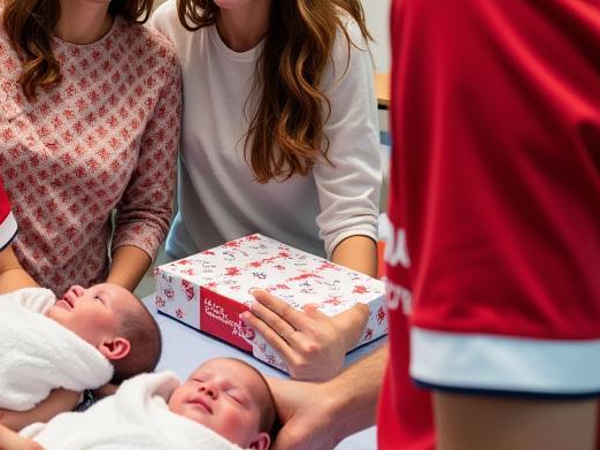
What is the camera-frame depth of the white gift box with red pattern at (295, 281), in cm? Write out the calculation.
Edges: (163, 263), (372, 343)
Actual size across the view ≈ 37.6 cm
Size in the image = √((372 − 163)² + (343 − 263)²) = 224 px
Focal length ≈ 1120 px
Depth = focal length × actual size / size in the image = 1120 × 37.6 / 224 = 188.0 cm
